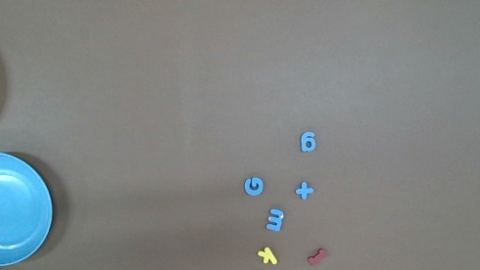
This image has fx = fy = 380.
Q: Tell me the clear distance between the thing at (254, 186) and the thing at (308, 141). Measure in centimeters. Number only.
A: 9
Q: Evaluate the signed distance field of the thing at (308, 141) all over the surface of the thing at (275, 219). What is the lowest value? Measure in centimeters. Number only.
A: 11
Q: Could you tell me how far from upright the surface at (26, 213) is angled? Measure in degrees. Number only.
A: 88
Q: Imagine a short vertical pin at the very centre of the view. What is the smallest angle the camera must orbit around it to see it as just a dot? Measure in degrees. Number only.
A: 4
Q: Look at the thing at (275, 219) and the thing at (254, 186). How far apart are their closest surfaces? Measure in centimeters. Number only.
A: 4
